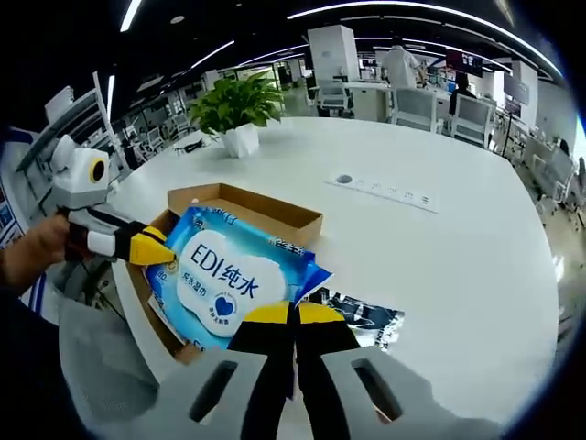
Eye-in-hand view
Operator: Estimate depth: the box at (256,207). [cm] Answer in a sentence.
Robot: The box at (256,207) sits 41.2 cm from the camera.
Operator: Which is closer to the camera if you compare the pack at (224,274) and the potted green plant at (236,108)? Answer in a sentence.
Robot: In the comparison between the pack at (224,274) and the potted green plant at (236,108), the closer to the camera is the pack.
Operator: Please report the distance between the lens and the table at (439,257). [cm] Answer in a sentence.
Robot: From the look of it, the table at (439,257) is 26.3 cm from the camera.
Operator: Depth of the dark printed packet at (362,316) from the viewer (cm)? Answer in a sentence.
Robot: The dark printed packet at (362,316) has a depth from the camera of 23.0 cm.
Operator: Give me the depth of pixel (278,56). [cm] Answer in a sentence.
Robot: Measured from the camera, pixel (278,56) is 461.0 cm away.
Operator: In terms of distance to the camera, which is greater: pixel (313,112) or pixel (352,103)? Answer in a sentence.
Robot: Seen from the camera, of pixel (313,112) and pixel (352,103) the further one is pixel (313,112).
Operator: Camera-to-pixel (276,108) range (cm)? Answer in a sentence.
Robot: The camera sees pixel (276,108) at a depth of 67.1 cm.
